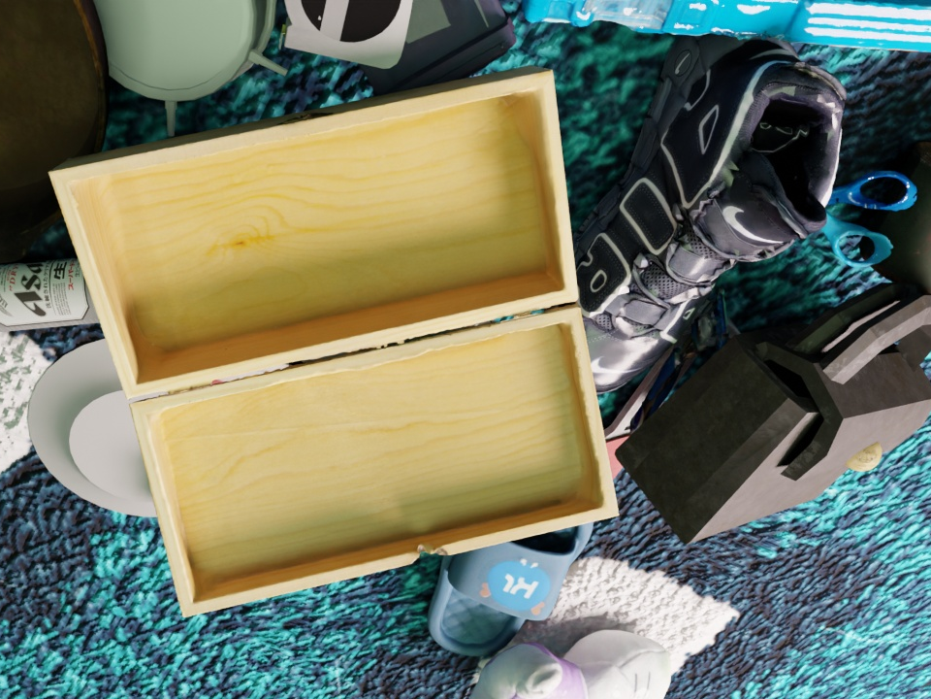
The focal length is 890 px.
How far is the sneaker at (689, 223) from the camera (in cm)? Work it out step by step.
Edges: (784, 42), (610, 391)
Actual span across the view ≈ 23.0 cm
Span in the image = √((784 − 610)² + (391 − 42)²) = 390 px
Depth = focal length × actual span / span in the image = 890 × 23.0 / 390 = 52.5 cm
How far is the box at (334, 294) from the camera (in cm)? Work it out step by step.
Edges: (121, 388), (578, 290)
Actual span across the view ≈ 25.1 cm
Span in the image = √((578 − 121)² + (388 − 290)²) = 467 px
Depth = focal length × actual span / span in the image = 890 × 25.1 / 467 = 47.8 cm
